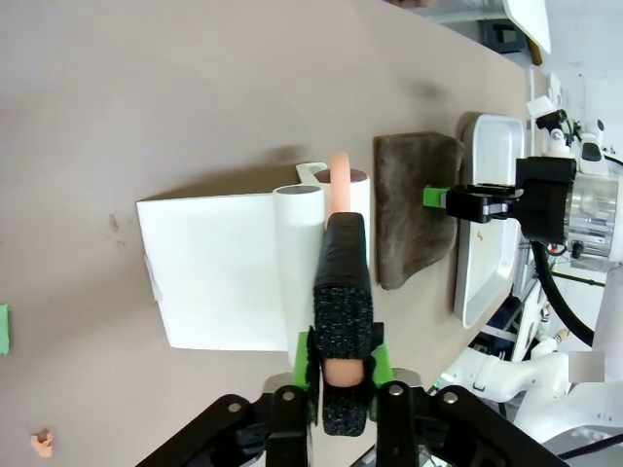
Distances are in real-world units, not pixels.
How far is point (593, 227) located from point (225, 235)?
1.005 feet

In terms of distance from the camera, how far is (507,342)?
1982mm

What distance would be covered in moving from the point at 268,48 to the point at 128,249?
0.171m

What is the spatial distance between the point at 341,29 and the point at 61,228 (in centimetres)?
27.0

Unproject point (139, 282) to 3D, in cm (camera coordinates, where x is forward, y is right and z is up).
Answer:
(20.4, -11.0, -2.8)

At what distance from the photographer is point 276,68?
242 millimetres

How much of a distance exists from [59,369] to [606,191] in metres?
0.451

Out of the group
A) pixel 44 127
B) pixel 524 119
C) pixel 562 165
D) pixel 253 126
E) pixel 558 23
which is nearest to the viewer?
pixel 44 127

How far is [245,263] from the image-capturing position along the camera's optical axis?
0.646 feet

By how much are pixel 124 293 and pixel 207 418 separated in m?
0.144

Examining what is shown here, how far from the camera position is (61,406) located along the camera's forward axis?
0.173 m

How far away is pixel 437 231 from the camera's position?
0.438 m

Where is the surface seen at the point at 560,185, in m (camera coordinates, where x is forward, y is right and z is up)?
(0.275, 0.234, 0.050)

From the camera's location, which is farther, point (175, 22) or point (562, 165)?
point (562, 165)

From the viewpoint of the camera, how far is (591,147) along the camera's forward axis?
0.274 metres

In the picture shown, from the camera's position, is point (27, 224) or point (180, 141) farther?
point (180, 141)

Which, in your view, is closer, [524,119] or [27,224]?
[27,224]

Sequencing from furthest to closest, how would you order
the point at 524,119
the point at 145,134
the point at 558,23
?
the point at 558,23 > the point at 524,119 > the point at 145,134

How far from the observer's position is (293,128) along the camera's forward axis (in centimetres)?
26.5

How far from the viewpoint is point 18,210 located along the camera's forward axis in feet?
0.473

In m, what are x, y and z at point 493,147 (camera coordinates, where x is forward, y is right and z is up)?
(0.563, 0.323, 0.163)

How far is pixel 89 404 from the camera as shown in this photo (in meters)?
0.187

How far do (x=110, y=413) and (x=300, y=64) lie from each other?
299 millimetres
